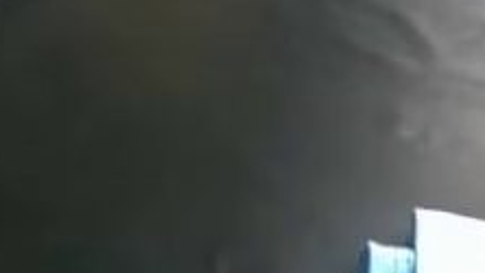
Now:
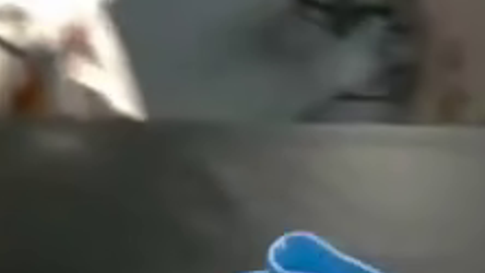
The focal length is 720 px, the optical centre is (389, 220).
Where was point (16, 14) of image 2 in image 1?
out of view
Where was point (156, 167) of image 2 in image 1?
out of view
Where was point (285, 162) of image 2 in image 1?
[476, 20]
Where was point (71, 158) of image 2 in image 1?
out of view
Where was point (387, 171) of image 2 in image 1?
out of view
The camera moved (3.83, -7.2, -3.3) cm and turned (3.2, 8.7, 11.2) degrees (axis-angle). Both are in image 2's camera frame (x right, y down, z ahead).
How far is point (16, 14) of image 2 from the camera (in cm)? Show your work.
In image 1: out of view, so can't triangulate
Depth ≈ 79.4 cm
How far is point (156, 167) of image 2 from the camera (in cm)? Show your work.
In image 1: out of view, so can't triangulate
Depth ≈ 53.7 cm
